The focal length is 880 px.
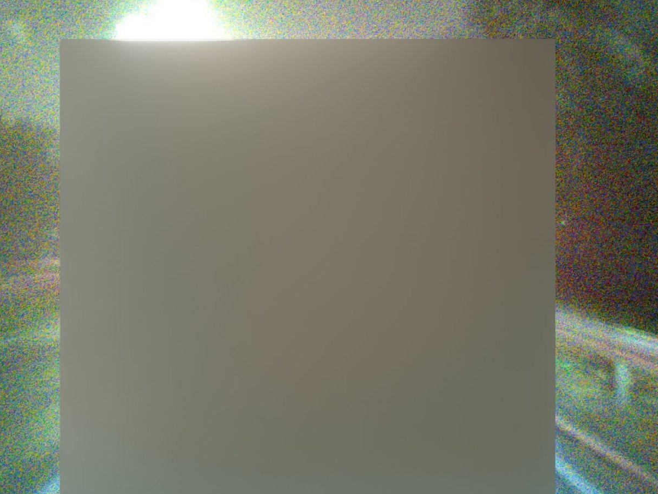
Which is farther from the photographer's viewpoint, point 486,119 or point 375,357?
point 486,119

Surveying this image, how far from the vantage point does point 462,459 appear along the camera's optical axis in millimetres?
6431

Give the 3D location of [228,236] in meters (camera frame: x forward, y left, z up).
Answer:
(66.64, 7.64, 0.78)

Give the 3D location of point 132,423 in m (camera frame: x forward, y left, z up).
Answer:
(7.67, 1.72, -1.47)

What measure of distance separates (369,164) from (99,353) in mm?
10700

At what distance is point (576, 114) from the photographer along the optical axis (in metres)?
21.0

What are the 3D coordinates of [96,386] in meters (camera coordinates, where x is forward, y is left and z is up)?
(9.65, 2.56, -1.46)

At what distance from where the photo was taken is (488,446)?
22.8 feet

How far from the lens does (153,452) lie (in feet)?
22.2

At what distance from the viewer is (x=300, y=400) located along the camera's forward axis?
9.22 m

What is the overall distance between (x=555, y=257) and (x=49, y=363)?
18177mm

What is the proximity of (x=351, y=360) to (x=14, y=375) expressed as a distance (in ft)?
13.3

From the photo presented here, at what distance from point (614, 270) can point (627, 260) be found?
0.36 m

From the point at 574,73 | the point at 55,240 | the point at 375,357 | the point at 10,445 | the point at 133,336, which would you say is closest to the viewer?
the point at 10,445

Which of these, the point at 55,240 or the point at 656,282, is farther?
the point at 55,240

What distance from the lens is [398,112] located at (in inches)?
843

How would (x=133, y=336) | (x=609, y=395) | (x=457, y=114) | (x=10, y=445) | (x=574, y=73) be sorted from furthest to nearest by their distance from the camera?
(x=574, y=73) → (x=457, y=114) → (x=133, y=336) → (x=609, y=395) → (x=10, y=445)

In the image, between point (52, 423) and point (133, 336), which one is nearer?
point (52, 423)

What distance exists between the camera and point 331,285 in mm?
9839

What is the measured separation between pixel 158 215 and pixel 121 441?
101 ft

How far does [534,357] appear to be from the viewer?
11827 millimetres

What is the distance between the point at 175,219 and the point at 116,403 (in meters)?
29.2

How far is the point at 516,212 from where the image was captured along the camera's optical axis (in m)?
21.4
